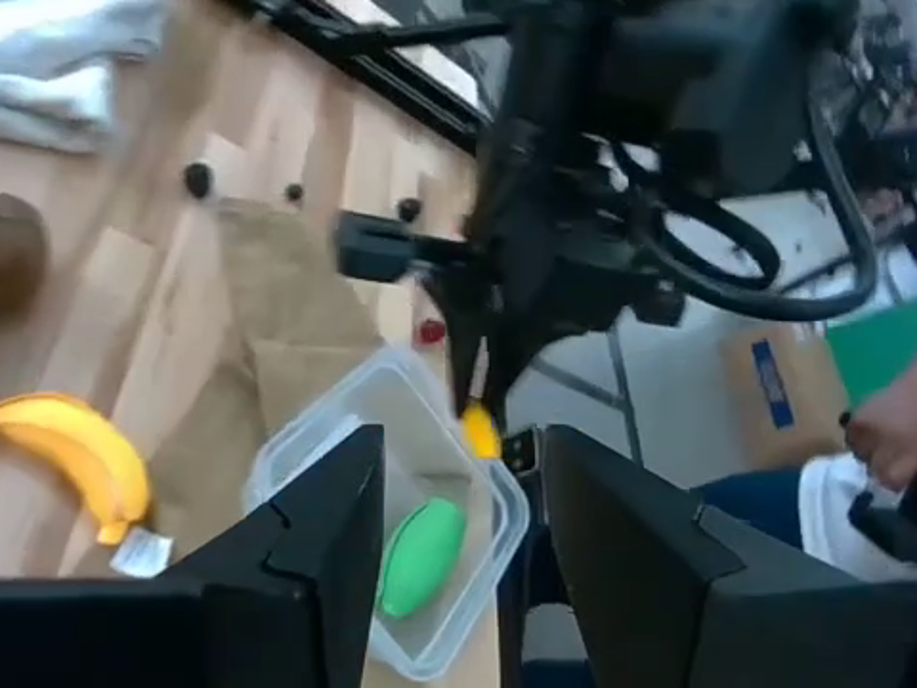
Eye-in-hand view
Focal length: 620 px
If the image gets a direction arrow showing which way the gripper must move to reach the banana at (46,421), does it point left or right?
Answer:
Left
If the gripper's lateral error is its position minus the banana's, with leftward positive in the camera view, is that error negative or positive?
Answer:
Negative
Ranked by vertical place in the image, with rank 1 nearest the top edge, which of the banana or the brown kiwi has the lower-numbered rank?
Answer:
The brown kiwi
From the camera's view, which way would the brown kiwi have to be slid to move it toward the gripper, right or left?
Answer:
Right
